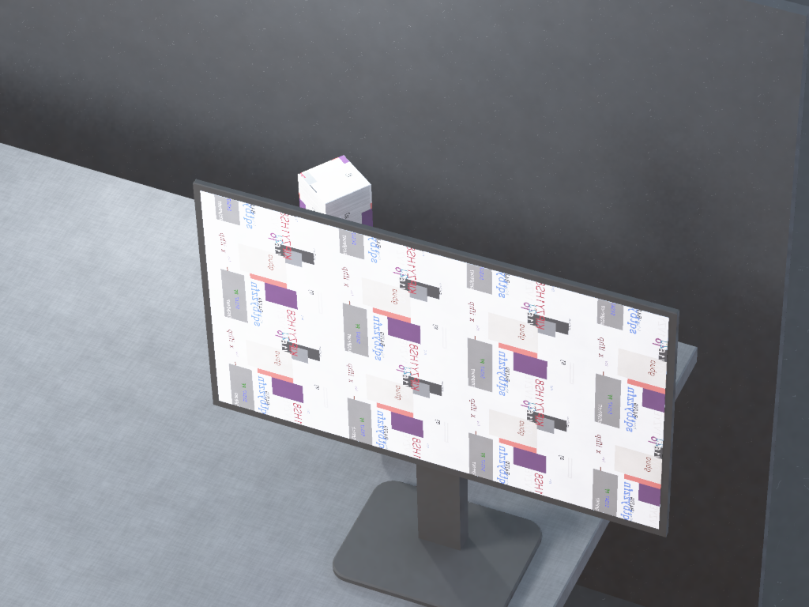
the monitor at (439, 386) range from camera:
3.64 m.
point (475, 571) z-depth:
3.81 m.
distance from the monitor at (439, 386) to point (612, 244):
0.94 m.
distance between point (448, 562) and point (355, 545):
0.11 m.
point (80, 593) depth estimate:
3.81 m.
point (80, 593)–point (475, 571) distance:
0.47 m.
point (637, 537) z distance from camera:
4.92 m.
